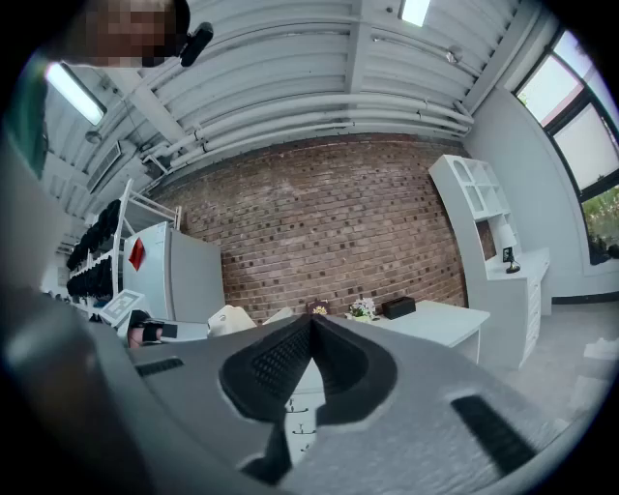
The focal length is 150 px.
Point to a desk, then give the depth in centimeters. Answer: (438, 316), 64 cm
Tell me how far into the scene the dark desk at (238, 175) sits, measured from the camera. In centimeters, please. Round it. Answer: I can't answer that: there isn't a dark desk in the photo.
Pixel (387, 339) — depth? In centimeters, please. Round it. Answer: About 6 cm.
